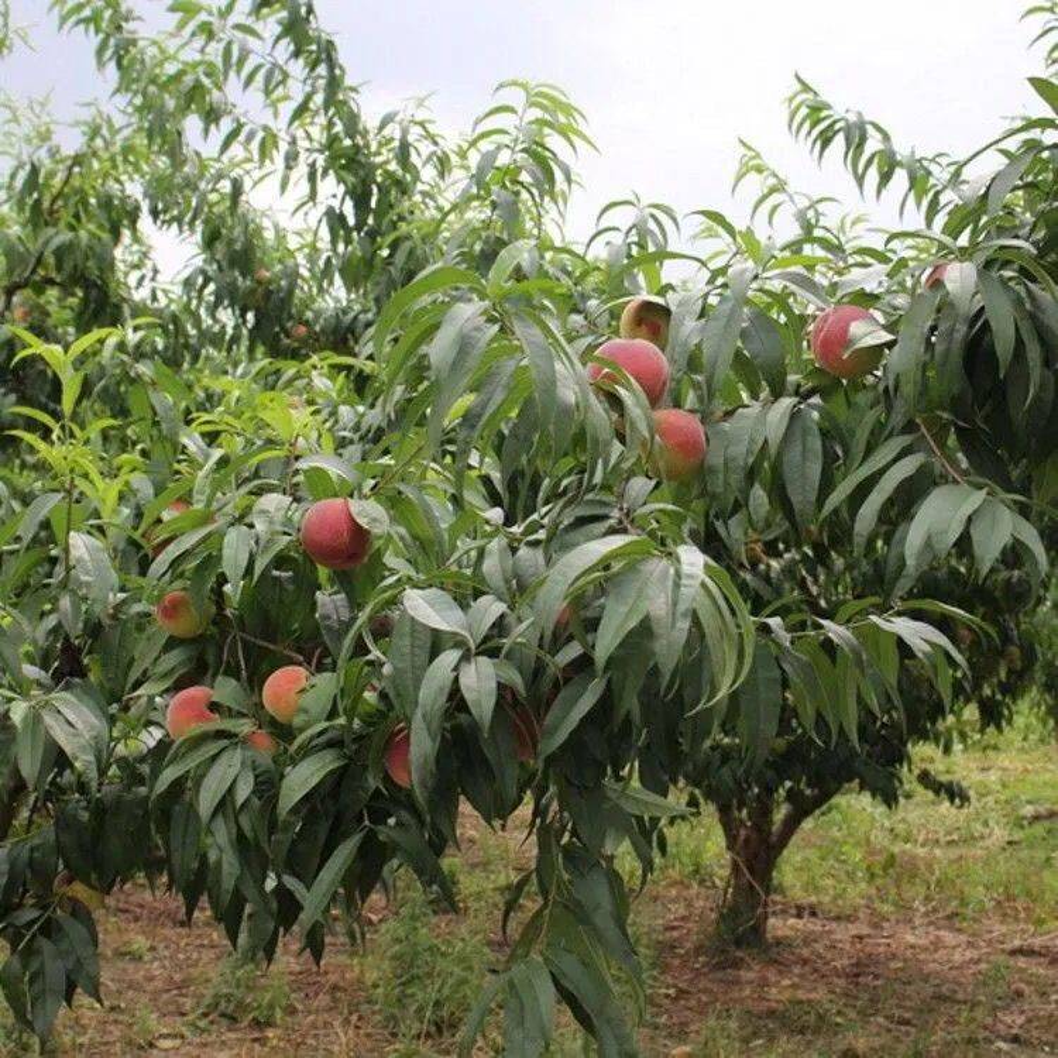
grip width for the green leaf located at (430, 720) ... 0.03 m
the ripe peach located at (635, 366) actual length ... 0.08 m
